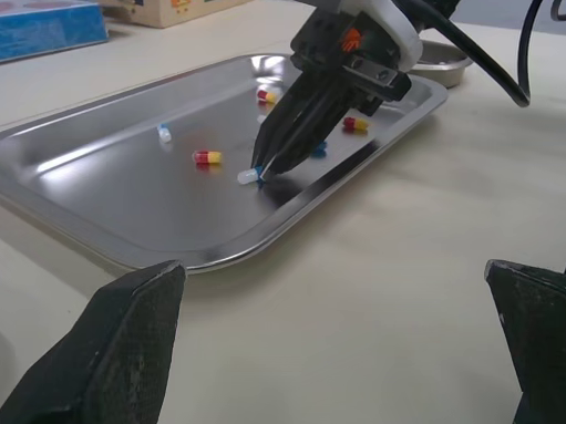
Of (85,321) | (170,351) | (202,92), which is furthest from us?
(202,92)

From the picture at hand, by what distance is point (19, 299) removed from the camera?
0.18 metres

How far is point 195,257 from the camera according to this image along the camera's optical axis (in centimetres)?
17.4

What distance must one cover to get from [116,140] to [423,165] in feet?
0.73

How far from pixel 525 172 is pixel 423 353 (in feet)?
0.59

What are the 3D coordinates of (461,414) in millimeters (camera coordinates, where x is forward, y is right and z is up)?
(140, 60, -68)

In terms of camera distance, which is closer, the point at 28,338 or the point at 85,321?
the point at 85,321

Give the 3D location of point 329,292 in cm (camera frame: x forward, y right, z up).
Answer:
(19.0, 2.1, -3.6)

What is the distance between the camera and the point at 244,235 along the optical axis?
19.0 cm

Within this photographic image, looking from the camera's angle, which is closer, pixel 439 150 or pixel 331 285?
pixel 331 285

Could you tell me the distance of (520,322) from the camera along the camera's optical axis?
0.09m

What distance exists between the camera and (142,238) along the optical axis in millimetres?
220

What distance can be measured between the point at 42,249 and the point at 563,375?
0.22 metres

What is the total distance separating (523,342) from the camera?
8.4cm

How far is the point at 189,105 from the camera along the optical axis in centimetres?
38.6

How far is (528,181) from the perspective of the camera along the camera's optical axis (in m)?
0.27

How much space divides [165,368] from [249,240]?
0.331ft

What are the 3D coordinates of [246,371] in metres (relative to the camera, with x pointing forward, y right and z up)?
(0.157, -0.013, -0.058)

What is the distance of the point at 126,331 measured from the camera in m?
0.07

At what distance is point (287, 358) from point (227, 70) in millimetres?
324

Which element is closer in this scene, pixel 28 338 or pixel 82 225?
pixel 28 338

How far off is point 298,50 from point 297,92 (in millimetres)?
23

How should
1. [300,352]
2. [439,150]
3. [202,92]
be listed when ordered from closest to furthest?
[300,352], [439,150], [202,92]
